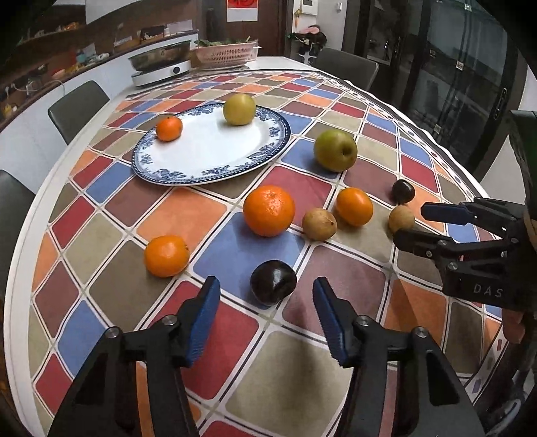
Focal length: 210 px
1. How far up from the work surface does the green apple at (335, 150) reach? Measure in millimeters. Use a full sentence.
In this pose, the height of the green apple at (335, 150) is 44 mm.
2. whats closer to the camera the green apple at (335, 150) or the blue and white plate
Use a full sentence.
When the green apple at (335, 150) and the blue and white plate are compared by distance to the camera, the closer is the green apple.
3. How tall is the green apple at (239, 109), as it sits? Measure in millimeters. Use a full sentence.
In this pose, the height of the green apple at (239, 109) is 46 mm.
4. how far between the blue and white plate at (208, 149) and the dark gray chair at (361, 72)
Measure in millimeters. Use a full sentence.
The real-world distance between the blue and white plate at (208, 149) and the dark gray chair at (361, 72) is approximately 704 mm.
